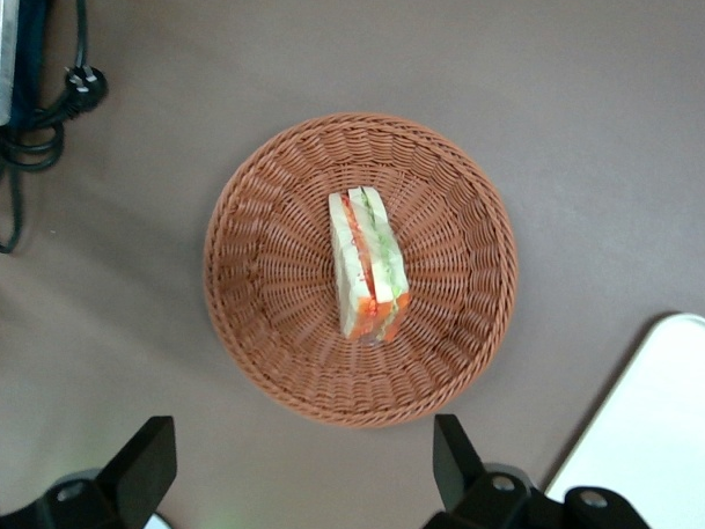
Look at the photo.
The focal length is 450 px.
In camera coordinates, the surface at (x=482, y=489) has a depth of 10.2 cm.
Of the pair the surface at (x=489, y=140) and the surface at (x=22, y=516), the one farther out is the surface at (x=489, y=140).
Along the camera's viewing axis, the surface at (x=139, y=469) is 12.2 cm out.
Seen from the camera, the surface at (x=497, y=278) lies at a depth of 40.9 cm.
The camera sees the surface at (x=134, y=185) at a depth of 49.0 cm.
